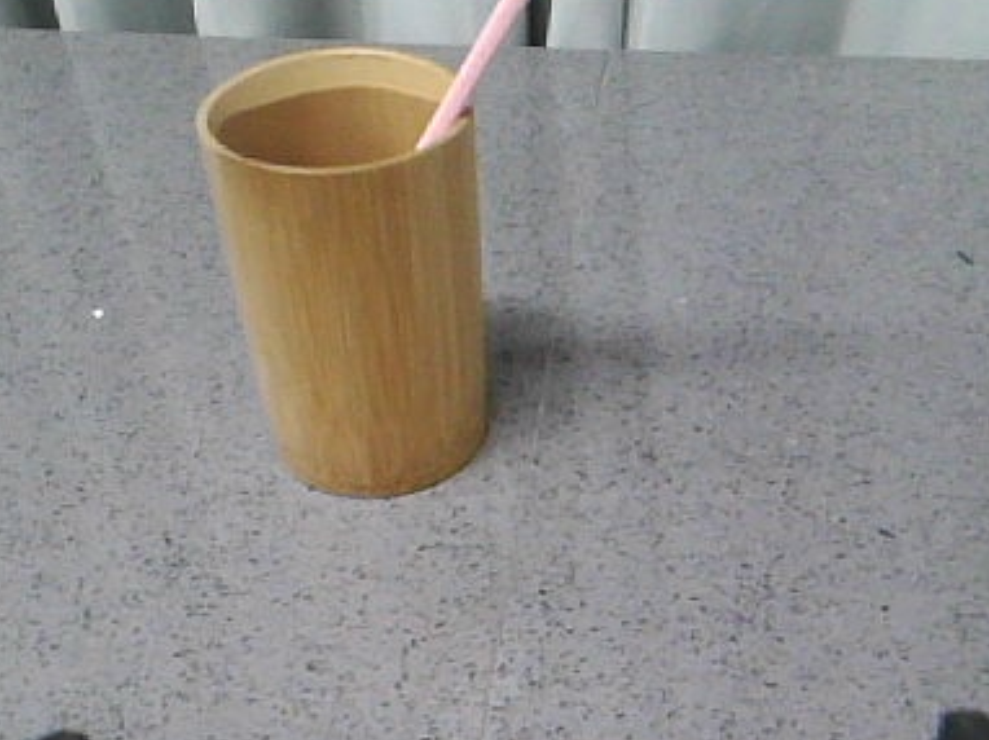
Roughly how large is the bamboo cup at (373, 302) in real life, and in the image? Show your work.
Real size ~ 14.7 cm
Endpoints: (318, 51), (416, 491)
Apparent size = sqrt((416 - 318)**2 + (491 - 51)**2) = 451 px
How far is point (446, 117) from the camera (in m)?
0.37
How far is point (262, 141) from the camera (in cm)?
40.6
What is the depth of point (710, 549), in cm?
41.9
